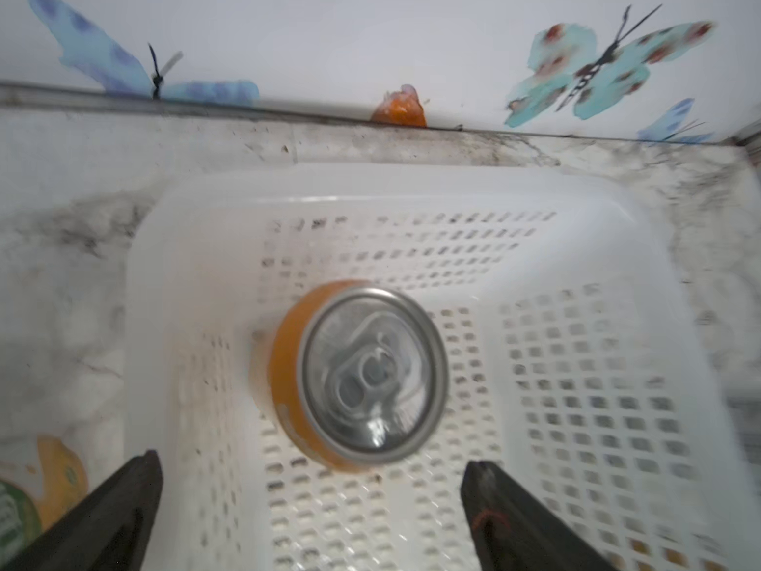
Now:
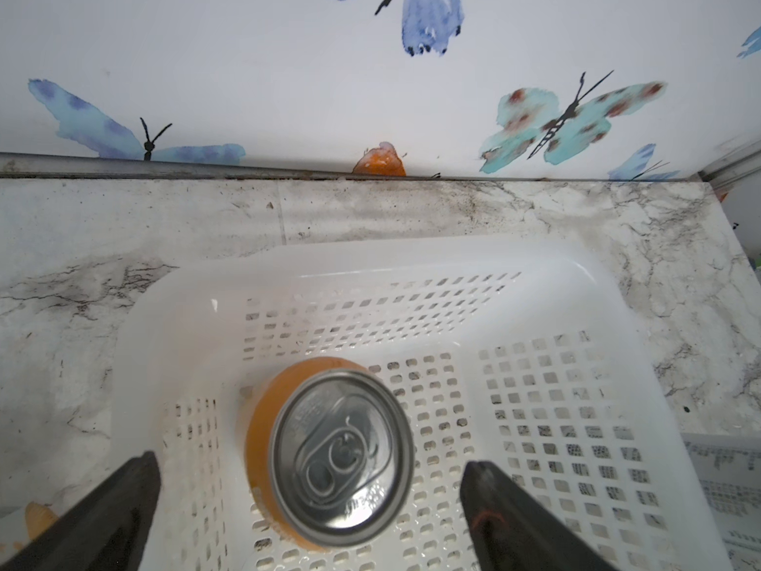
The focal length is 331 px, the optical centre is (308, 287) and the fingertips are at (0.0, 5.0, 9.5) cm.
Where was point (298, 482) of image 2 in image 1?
[328, 398]
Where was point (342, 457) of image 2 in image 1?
[373, 374]
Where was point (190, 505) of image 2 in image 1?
[201, 446]
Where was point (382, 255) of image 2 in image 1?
[411, 183]
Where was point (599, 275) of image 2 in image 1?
[640, 219]
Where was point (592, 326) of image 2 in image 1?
[627, 272]
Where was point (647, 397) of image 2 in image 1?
[682, 346]
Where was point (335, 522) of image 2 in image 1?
[366, 439]
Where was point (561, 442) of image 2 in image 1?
[585, 395]
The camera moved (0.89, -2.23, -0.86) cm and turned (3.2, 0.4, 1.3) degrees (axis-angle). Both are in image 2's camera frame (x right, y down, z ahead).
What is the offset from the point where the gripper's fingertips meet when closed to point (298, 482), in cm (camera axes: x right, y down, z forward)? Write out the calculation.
In image 1: (328, 398)
Lens distortion: small, but non-square pixels can throw off triangulation
Depth ≈ 10.8 cm
Right of the camera ≈ -0.3 cm
Down from the camera ≈ 5.9 cm
From the fingertips = (right, down, depth) - fingertips = (-0.3, 5.9, 10.8) - (0.0, 5.0, 9.5) = (-0.3, 0.9, 1.3) cm
Would the fingertips close on that exact spot? maybe
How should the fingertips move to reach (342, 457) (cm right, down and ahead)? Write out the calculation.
In image 1: (373, 374)
Lens distortion: small, but non-square pixels can throw off triangulation
Depth ≈ 11.3 cm
Right of the camera ≈ 1.1 cm
Down from the camera ≈ 5.4 cm
From the fingertips = (right, down, depth) - fingertips = (1.1, 5.4, 11.3) - (0.0, 5.0, 9.5) = (1.1, 0.4, 1.8) cm
Would the fingertips close on that exact spot? maybe
